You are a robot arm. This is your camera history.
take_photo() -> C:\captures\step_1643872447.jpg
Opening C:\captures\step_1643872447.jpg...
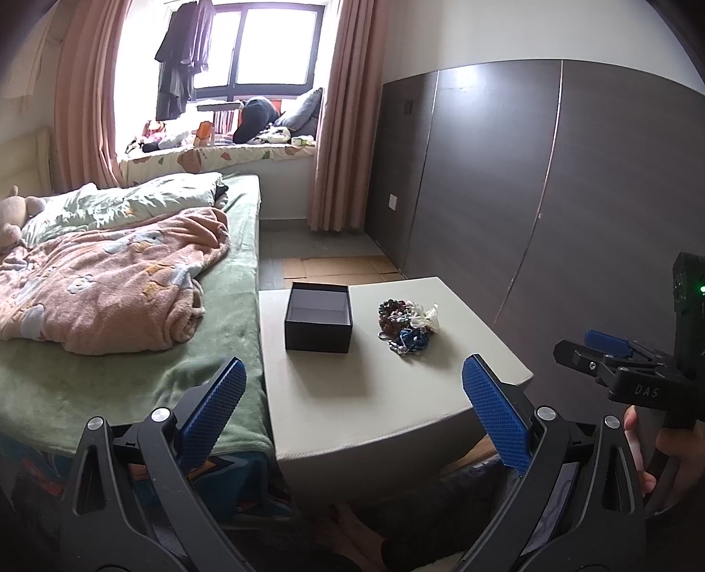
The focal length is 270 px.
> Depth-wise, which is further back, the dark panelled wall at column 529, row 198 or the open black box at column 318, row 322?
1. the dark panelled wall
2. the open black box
1
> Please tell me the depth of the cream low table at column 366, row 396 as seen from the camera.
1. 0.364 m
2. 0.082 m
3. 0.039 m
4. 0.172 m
1
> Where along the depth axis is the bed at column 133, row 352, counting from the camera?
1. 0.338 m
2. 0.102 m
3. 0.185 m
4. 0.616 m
1
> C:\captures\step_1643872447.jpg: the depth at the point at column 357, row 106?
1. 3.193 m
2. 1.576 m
2
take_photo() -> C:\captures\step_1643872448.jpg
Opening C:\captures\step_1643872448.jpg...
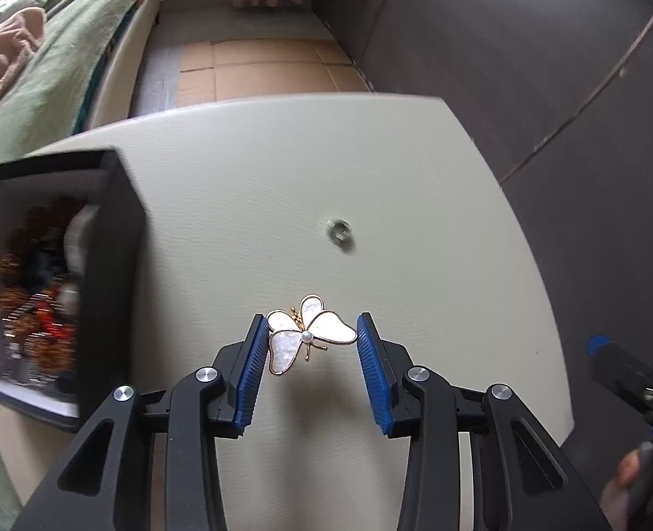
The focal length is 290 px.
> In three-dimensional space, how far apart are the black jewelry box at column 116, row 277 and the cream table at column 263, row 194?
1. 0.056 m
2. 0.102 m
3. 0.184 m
2
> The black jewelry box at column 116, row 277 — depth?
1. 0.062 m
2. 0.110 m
2
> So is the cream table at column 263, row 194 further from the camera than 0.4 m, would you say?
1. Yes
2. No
2
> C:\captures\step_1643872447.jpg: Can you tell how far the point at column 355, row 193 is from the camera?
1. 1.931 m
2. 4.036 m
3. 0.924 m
1
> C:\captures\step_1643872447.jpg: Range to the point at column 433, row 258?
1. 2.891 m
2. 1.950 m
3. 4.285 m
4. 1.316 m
4
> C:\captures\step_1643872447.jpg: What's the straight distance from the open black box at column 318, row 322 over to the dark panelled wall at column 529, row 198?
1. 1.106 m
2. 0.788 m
2
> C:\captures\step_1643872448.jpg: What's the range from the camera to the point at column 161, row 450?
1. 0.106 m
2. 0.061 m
1
